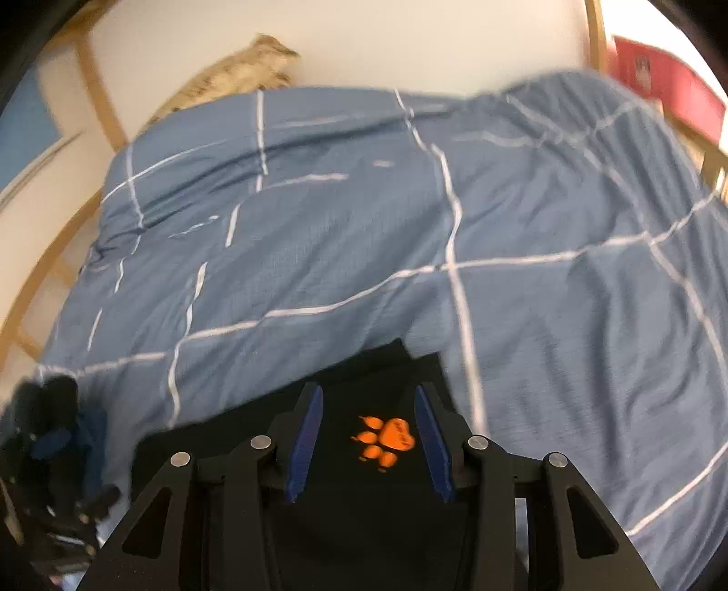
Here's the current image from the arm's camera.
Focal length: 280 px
Which one is farther, camera-wise: the spot at pixel (434,323) or the spot at pixel (256,432)? Answer: The spot at pixel (434,323).
The pants at (377,500) — depth? Answer: I'd say 6.6 inches.
From this vantage point, how far off is the spot at pixel (530,356)? Answer: Roughly 8.3 inches from the viewpoint.
Compare the depth of the spot at pixel (385,312) and the spot at pixel (251,213); which is closer to the camera? Answer: The spot at pixel (385,312) is closest.
Which one's nearer, the spot at pixel (172,180) or the spot at pixel (587,356)? Answer: The spot at pixel (587,356).
Estimate the real-world distance between the pants at (377,500) and the spot at pixel (587,356). Answer: Straight line: 8.4 inches.
